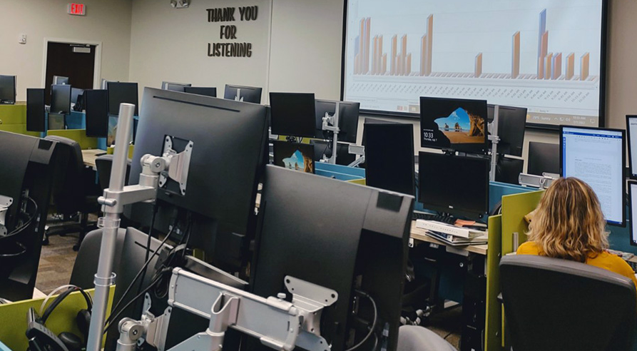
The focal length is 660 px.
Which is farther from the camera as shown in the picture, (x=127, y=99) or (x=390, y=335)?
(x=127, y=99)

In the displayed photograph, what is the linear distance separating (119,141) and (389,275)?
1.75ft

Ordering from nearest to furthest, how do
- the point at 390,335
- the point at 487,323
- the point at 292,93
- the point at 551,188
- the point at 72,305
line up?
the point at 390,335
the point at 72,305
the point at 551,188
the point at 487,323
the point at 292,93

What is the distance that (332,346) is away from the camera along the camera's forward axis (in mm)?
1033

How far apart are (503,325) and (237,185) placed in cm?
215

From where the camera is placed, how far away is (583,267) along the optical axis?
1812 millimetres

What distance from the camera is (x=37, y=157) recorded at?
1831 mm

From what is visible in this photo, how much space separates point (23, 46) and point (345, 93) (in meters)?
5.92

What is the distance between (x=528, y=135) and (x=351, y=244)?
218 inches

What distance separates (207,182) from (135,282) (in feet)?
1.00

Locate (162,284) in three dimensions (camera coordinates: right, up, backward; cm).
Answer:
(-30, -21, -130)

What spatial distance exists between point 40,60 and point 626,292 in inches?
430

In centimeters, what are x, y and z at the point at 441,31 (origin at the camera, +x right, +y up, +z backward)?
(129, 151, -688)

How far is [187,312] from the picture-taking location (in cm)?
120

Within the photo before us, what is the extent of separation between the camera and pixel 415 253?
381 cm

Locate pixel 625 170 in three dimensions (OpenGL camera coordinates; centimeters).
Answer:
(144, 2, -304)

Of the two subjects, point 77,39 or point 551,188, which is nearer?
point 551,188

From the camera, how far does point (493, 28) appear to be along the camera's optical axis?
6399mm

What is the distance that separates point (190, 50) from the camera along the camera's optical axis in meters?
10.6

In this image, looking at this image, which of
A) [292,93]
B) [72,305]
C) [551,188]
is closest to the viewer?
[72,305]

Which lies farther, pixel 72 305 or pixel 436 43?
pixel 436 43

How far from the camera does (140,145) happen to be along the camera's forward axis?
141 cm

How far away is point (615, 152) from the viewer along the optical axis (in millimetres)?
3016
